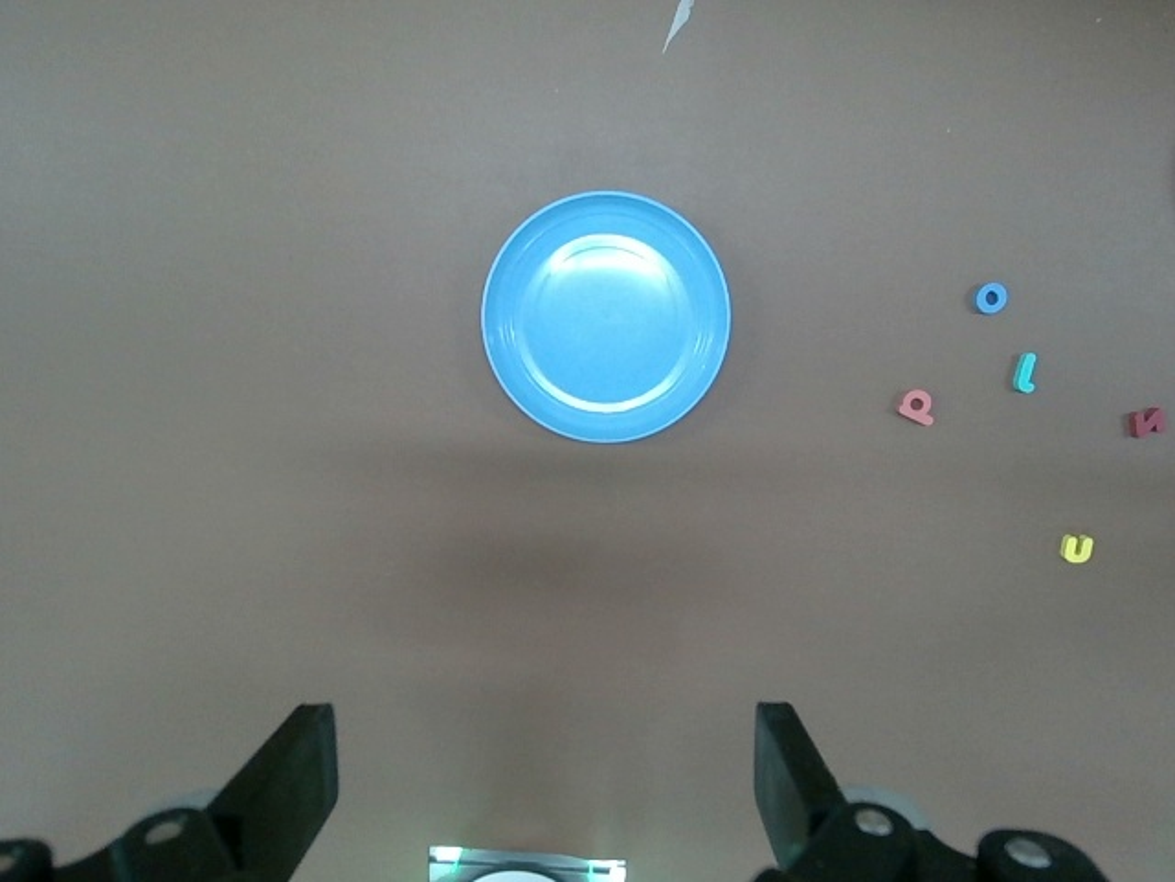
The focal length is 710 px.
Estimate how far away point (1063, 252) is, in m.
0.581
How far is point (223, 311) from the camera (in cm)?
58.4
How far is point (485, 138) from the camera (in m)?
0.558
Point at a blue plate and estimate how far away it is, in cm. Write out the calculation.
Position in the image: (606, 307)
Edge pixels: (606, 192), (606, 441)
Size in pixels = 441 - 192 = 249 px
Physical size ~ 19.7 cm
Distance from the camera = focal length * physical size / size in pixels = 710 * 19.7 / 249 = 56.2 cm
